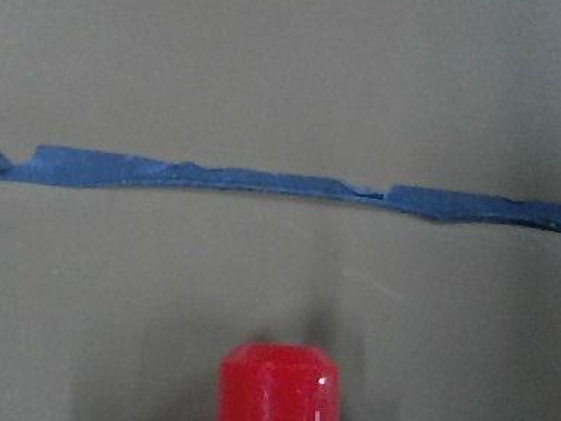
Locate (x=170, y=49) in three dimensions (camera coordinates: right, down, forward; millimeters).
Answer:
(-28, -41, 176)

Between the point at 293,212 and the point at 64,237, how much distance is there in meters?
0.058

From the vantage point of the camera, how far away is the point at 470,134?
0.188 metres

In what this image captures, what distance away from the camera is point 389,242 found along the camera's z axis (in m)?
0.179

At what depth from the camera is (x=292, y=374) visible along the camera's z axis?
0.473ft

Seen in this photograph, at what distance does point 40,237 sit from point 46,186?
13 millimetres

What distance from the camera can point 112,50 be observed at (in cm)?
17.3

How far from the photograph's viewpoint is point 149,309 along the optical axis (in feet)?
0.540

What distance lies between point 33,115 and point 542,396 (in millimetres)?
149

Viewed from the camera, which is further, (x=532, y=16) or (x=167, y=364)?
(x=532, y=16)

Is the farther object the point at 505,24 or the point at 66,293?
the point at 505,24

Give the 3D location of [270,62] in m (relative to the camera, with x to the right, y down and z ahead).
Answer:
(-0.003, -0.038, 0.181)

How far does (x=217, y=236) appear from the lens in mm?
171

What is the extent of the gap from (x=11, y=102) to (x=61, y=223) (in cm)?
3.3

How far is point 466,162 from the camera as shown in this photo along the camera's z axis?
18.7cm

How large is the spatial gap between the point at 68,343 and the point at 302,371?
0.058m

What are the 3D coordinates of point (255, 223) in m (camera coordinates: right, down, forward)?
(-0.006, 0.003, 0.173)

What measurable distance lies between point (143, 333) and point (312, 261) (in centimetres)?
4.6

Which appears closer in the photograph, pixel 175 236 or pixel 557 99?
pixel 175 236

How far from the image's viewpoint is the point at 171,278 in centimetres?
16.7

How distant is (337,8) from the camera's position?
187 millimetres
